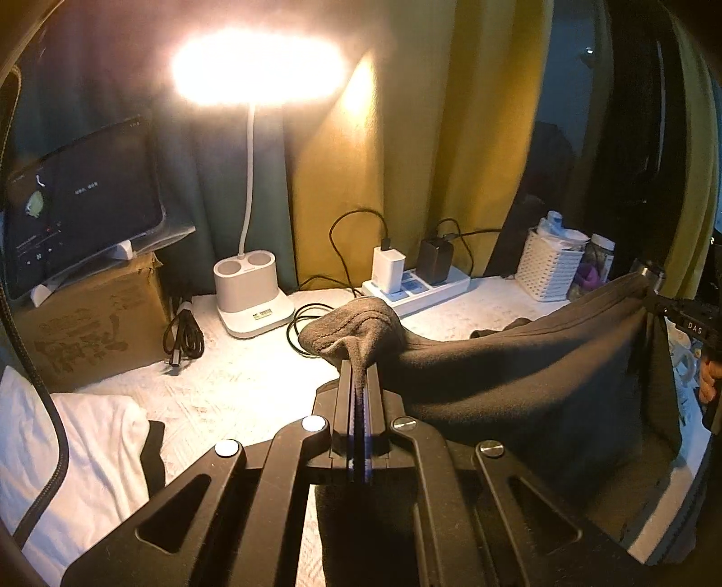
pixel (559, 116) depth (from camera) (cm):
40.7
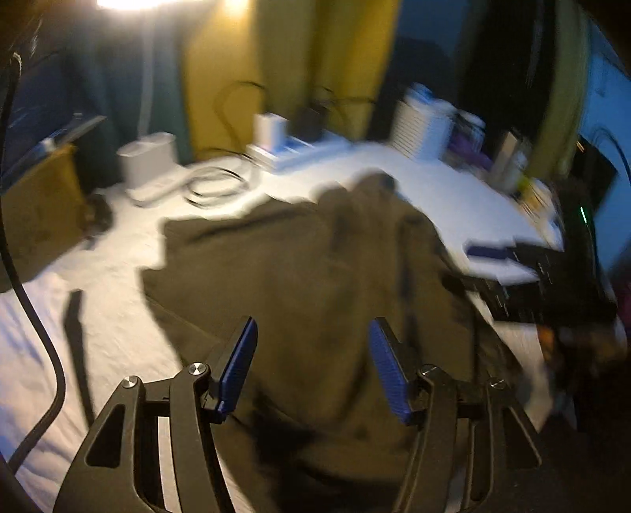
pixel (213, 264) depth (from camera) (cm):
20.7
